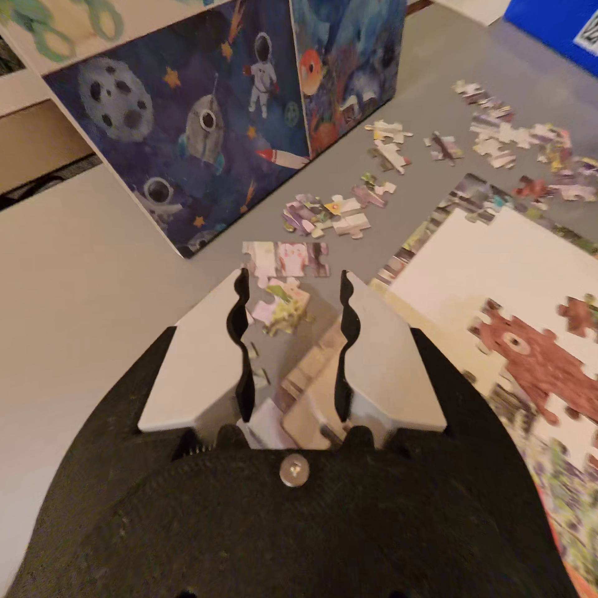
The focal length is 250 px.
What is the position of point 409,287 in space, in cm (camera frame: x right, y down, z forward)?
(8.6, -0.9, 19.5)

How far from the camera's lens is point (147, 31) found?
0.118 m

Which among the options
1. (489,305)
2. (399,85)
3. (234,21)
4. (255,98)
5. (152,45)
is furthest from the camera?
(399,85)

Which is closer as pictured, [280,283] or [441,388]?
[441,388]

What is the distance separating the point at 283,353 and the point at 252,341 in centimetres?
2.3

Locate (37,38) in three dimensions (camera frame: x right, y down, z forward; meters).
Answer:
(-0.101, -0.100, 0.097)

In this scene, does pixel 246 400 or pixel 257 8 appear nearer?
pixel 246 400

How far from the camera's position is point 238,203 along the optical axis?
201mm

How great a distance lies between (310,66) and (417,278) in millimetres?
182

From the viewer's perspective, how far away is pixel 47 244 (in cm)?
19.2

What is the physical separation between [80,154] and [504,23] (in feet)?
1.962

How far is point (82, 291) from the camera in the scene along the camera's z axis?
17.9 cm

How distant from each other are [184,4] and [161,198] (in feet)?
0.306

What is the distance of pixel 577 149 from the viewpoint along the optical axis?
270 millimetres

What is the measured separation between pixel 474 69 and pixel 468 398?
17.59 inches

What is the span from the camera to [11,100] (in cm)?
25.1

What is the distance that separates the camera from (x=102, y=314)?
0.173 m

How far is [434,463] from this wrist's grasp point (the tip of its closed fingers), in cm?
11.4

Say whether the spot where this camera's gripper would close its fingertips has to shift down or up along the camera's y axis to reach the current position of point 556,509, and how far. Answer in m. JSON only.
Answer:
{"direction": "down", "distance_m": 0.135}

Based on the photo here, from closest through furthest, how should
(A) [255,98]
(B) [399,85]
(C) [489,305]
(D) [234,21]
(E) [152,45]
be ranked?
(E) [152,45], (D) [234,21], (A) [255,98], (C) [489,305], (B) [399,85]

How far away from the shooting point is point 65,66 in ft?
0.344

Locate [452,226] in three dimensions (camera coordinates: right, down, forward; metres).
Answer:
(0.135, -0.064, 0.221)

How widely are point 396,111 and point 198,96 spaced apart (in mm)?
233

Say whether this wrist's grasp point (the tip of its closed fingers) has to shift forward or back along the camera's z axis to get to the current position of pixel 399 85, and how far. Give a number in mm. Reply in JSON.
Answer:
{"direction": "forward", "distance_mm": 146}

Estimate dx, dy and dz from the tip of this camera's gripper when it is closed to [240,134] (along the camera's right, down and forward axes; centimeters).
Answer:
(-4.1, -10.1, 2.4)

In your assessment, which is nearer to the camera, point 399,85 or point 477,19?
point 399,85

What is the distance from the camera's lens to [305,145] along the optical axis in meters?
0.225
